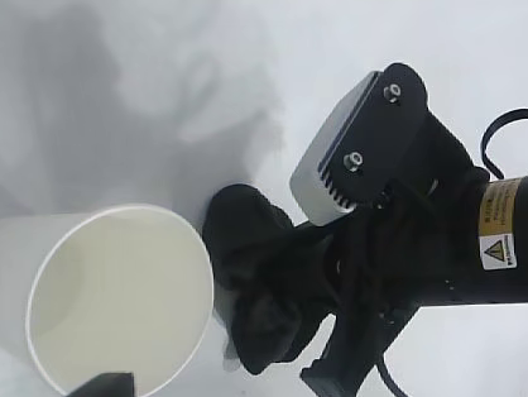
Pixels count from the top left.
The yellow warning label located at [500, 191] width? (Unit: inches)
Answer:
Around 0.5 in across.
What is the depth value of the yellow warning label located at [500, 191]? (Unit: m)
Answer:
0.263 m, roughly.
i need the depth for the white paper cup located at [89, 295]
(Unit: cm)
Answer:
Its depth is about 27.9 cm.
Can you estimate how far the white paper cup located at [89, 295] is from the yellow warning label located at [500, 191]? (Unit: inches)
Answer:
About 7.3 in, straight-line.
